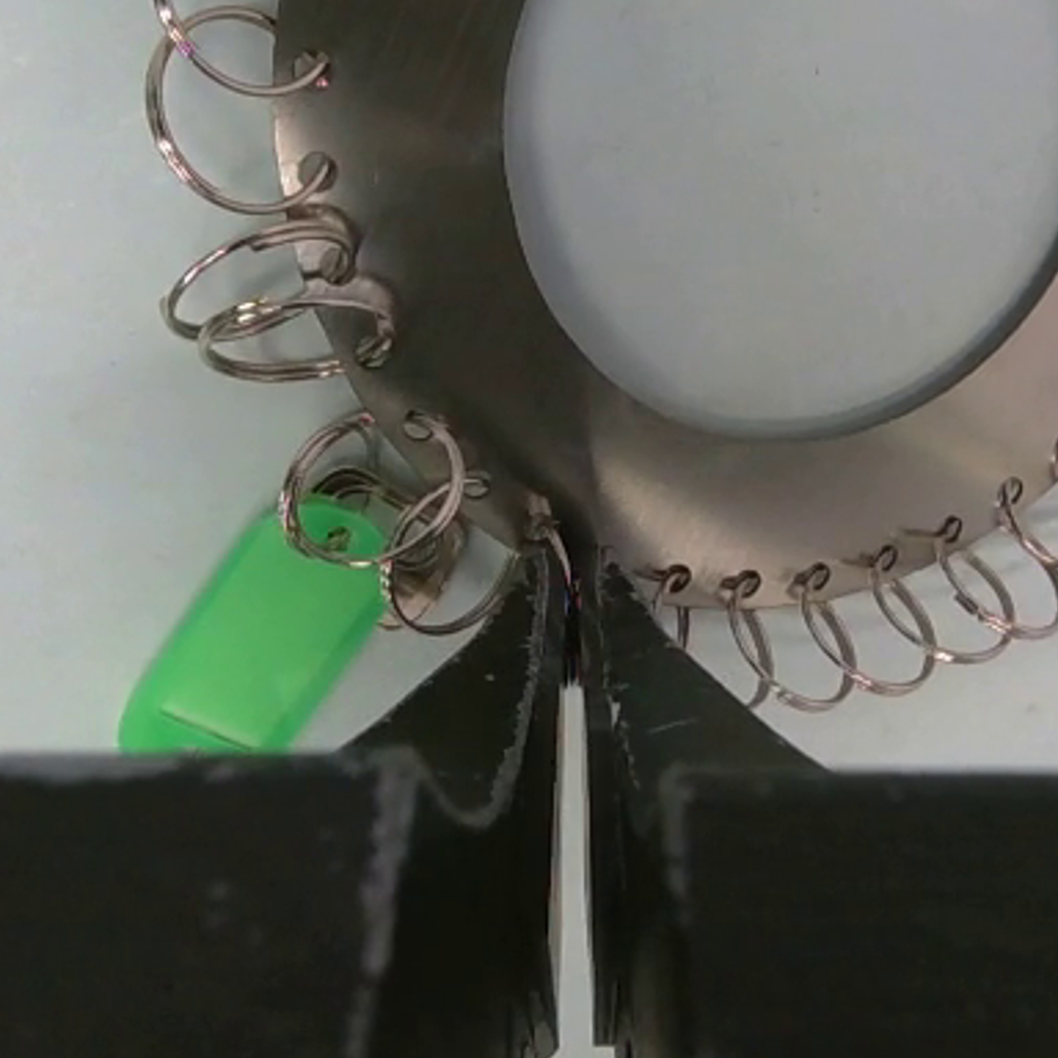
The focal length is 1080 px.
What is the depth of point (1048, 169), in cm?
15.9
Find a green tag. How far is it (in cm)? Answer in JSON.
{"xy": [279, 624], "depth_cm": 14.0}
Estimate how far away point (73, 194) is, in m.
0.127
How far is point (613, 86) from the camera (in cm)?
13.8
